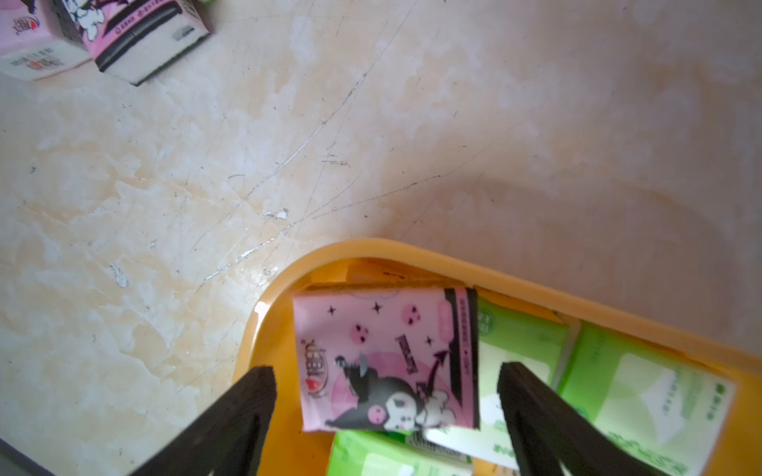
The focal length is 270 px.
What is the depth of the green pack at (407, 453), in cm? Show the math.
True size ≈ 6.4 cm
Edges: (331, 453), (456, 453)
Size in the image = 456 - 331 = 125 px
Distance from the camera = focal length * true size / size in the image = 270 * 6.4 / 125 = 13.8 cm
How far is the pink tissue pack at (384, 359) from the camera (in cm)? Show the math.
True size ≈ 6.8 cm
Edges: (298, 362), (477, 357)
Size in the image = sqrt((477 - 298)^2 + (362 - 357)^2) = 179 px
Distance from the camera = focal length * true size / size in the image = 270 * 6.8 / 179 = 10.3 cm
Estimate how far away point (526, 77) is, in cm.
14.3
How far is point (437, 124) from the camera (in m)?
0.148
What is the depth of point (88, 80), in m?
0.162
